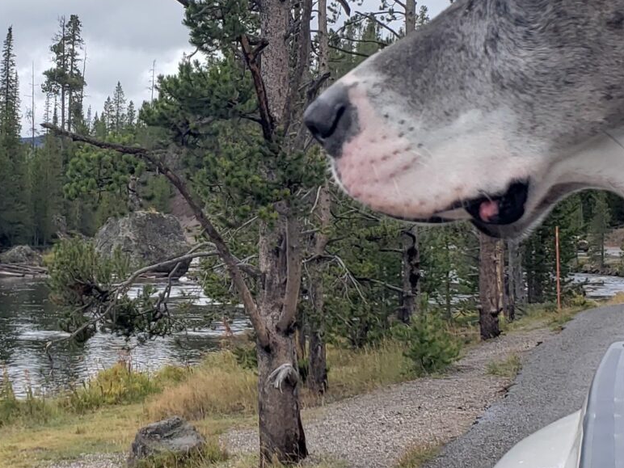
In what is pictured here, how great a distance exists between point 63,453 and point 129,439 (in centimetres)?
115

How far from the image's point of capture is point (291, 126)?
9224 mm

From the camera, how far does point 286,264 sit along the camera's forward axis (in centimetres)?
1006

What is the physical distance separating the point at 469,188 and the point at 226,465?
10066 mm

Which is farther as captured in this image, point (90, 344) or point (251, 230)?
point (90, 344)

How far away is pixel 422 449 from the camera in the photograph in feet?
35.5

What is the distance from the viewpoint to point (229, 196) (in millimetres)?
9510

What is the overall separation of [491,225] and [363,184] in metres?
0.20

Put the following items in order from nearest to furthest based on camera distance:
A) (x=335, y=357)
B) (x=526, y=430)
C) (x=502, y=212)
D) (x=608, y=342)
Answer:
(x=502, y=212), (x=526, y=430), (x=608, y=342), (x=335, y=357)

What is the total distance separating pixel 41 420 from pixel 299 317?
23.3 feet

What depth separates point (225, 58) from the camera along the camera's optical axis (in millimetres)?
11302

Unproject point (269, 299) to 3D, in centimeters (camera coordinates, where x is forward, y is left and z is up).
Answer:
(1018, 39, -56)

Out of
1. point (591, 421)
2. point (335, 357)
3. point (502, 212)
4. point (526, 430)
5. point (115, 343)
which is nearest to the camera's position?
point (502, 212)

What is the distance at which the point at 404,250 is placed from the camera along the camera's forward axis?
19.5 metres

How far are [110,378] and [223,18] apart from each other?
38.1 ft

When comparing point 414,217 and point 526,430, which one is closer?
point 414,217

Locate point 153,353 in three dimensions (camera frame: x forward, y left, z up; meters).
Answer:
(27.14, 3.73, -2.77)

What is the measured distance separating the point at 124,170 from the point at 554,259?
21.5m

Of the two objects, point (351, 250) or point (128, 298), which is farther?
point (351, 250)

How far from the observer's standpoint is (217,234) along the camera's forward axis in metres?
9.66

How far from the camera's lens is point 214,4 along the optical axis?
34.1ft

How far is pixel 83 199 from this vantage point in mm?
10202

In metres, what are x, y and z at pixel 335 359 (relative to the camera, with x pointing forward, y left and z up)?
(20.45, -0.36, -2.14)
